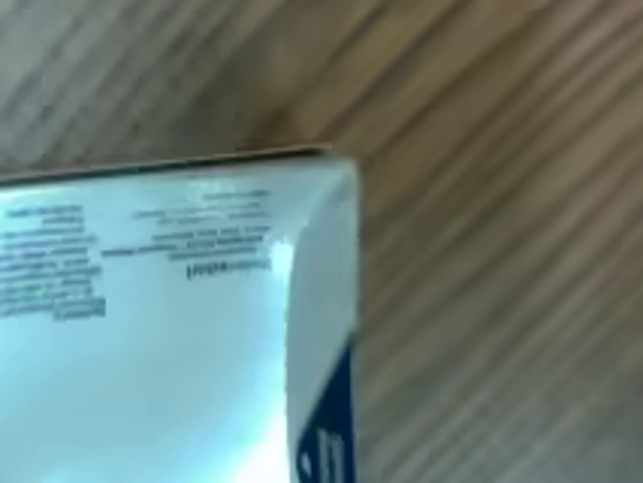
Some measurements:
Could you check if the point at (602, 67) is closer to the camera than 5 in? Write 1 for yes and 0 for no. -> 0
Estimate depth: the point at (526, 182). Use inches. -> The picture puts the point at (526, 182) at a depth of 8.2 in.
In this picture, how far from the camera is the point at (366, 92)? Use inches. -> The scene depth at the point at (366, 92) is 7.9 in.
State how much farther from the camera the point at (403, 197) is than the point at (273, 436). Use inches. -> With the point at (273, 436) set to zero depth, the point at (403, 197) sits at 1.4 in.
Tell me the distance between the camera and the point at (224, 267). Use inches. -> The distance between the camera and the point at (224, 267) comes out to 6.5 in.
